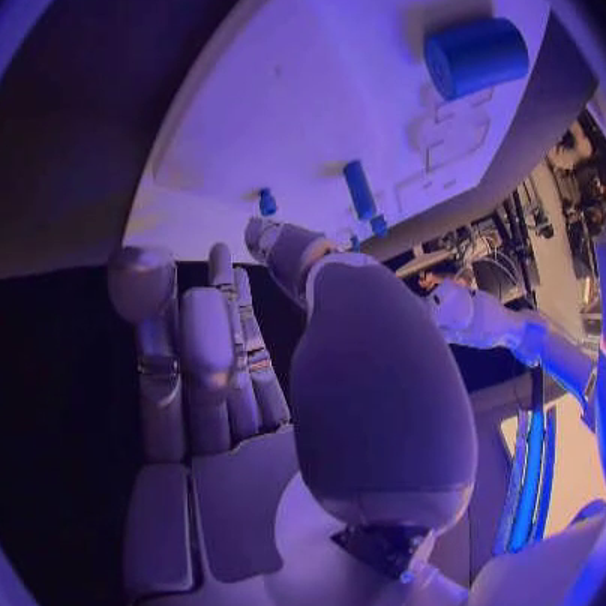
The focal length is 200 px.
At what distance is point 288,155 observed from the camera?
126 millimetres

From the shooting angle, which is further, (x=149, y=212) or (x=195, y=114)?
(x=149, y=212)

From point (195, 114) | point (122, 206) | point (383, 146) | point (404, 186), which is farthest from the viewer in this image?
point (404, 186)

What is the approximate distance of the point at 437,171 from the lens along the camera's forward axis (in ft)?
0.63

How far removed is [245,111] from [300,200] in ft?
0.35

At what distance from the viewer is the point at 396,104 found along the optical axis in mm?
106

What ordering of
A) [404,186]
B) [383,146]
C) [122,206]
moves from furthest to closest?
[404,186] > [383,146] > [122,206]

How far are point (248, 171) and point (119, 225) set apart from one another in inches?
4.44

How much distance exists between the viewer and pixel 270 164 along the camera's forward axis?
128mm

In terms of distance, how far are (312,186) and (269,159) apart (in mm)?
58

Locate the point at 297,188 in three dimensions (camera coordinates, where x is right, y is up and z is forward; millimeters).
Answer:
(-4, 80, 166)

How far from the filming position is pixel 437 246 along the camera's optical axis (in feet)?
4.80

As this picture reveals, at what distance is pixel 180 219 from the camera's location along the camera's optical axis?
14.3 centimetres

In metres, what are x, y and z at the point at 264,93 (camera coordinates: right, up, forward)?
(-0.018, 0.083, 0.079)

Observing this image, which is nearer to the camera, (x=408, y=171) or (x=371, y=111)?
(x=371, y=111)

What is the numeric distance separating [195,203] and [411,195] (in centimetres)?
26.3

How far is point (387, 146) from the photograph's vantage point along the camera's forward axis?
5.85 inches

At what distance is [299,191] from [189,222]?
9.9cm

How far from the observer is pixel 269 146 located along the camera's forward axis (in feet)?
0.37

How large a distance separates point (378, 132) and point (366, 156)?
2.5 centimetres

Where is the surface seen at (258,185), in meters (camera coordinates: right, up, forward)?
(-0.033, 0.073, 0.144)

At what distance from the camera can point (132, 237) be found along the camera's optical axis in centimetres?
13.4
